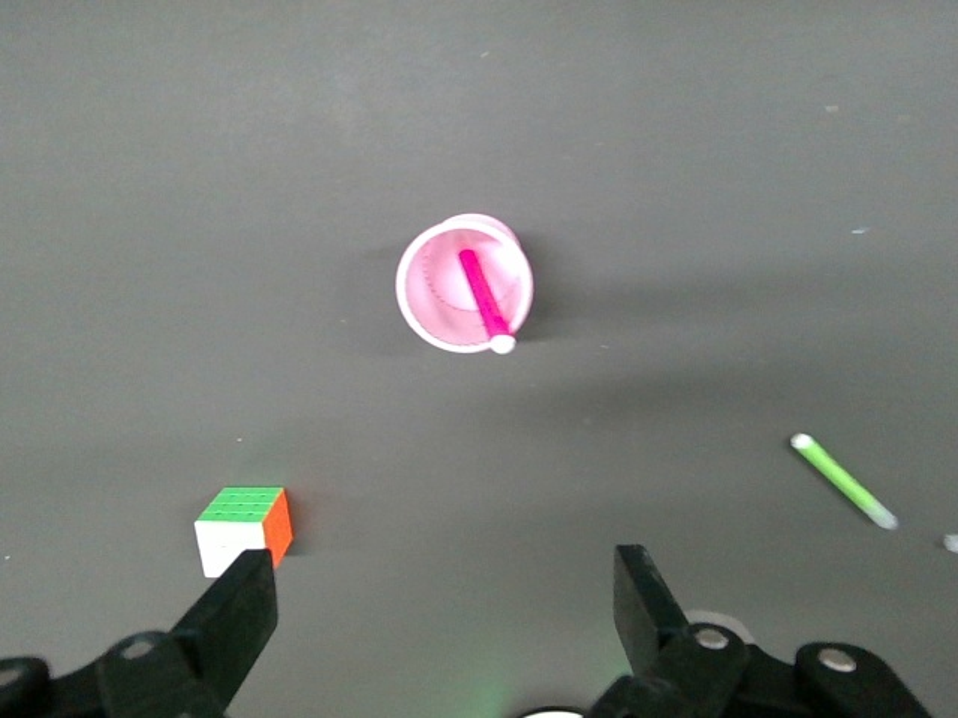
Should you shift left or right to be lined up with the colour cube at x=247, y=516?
Left
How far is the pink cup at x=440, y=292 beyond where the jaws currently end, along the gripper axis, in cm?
33.2cm
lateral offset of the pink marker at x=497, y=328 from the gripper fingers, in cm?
Right by 1.9cm
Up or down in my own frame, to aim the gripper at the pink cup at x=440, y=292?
Up
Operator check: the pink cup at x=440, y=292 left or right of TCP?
Left
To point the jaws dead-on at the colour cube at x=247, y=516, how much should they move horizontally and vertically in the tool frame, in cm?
Left by 20.1cm, down by 10.3cm
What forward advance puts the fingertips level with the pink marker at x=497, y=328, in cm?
23.4cm
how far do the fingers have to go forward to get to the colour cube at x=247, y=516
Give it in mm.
343mm
